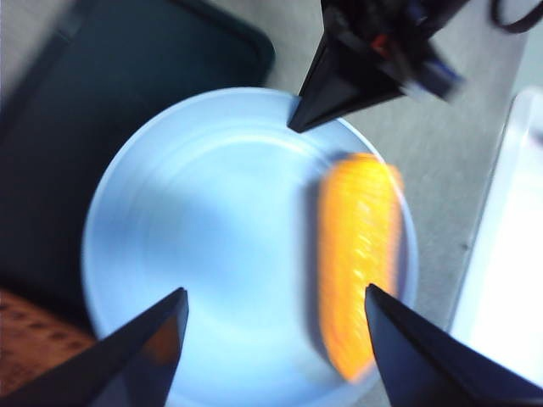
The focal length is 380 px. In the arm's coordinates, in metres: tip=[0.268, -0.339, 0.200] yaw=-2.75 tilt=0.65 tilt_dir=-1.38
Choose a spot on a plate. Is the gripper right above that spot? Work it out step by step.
Plate: at (213, 230)
Spot straight below the gripper: (251, 305)
Gap right in the picture ≈ -0.025 m
Gap up in the picture ≈ 0.045 m
Picture right, in the arm's axes = (cos(yaw), sin(yaw)) = (cos(-2.75), sin(-2.75)) = (-0.924, -0.382)
Picture up, in the arm's axes = (-sin(yaw), cos(yaw)) = (0.382, -0.924)
Move = gap right × picture right + gap up × picture up = -0.025 × (-0.924, -0.382) + 0.045 × (0.382, -0.924) = (0.040, -0.032) m
Goal = tip + move = (0.268, -0.339) + (0.040, -0.032) = (0.308, -0.371) m
Distance to move = √(0.040² + (-0.032)²) = 0.051 m
Lined up (within 0.02 m)? 0.051 ≥ 0.02, so no
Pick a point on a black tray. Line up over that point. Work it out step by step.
Black tray: at (103, 102)
Spot straight below the gripper: (251, 305)
Gap right in the picture ≈ -0.112 m
Gap up in the picture ≈ 0.153 m
Picture right, in the arm's axes = (cos(yaw), sin(yaw)) = (cos(-2.75), sin(-2.75)) = (-0.924, -0.382)
Picture up, in the arm's axes = (-sin(yaw), cos(yaw)) = (0.382, -0.924)
Move = gap right × picture right + gap up × picture up = -0.112 × (-0.924, -0.382) + 0.153 × (0.382, -0.924) = (0.162, -0.099) m
Goal = tip + move = (0.268, -0.339) + (0.162, -0.099) = (0.430, -0.438) m
Distance to move = √(0.162² + (-0.099)²) = 0.190 m
Lined up before moving (within 0.02 m)? 0.190 ≥ 0.02, so no
